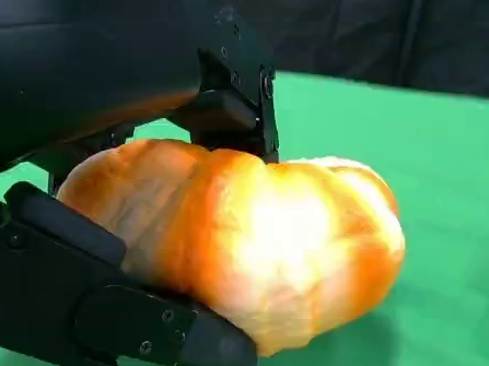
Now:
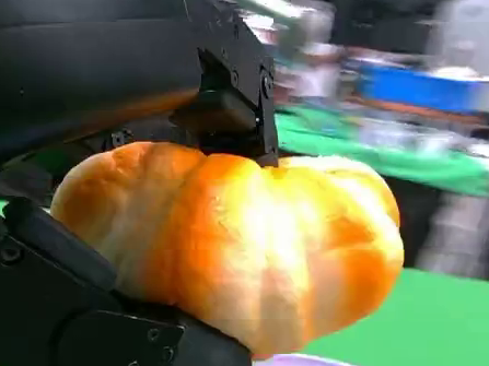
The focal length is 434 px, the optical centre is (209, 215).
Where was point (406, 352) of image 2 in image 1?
out of view
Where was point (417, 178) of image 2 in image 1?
out of view
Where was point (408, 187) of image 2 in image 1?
out of view
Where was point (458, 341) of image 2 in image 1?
out of view
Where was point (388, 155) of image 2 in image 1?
out of view
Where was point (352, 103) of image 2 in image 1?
out of view
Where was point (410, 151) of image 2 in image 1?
out of view
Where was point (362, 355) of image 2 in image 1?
out of view
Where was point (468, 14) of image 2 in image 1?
out of view
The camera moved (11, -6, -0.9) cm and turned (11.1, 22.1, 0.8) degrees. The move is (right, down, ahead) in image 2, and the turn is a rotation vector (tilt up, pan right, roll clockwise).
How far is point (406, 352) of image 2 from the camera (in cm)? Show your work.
Match in image 1: out of view, so can't triangulate
Depth by eye ~ 34.8 cm
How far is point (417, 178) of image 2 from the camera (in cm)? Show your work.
Match in image 1: out of view, so can't triangulate
Depth by eye ~ 91.0 cm
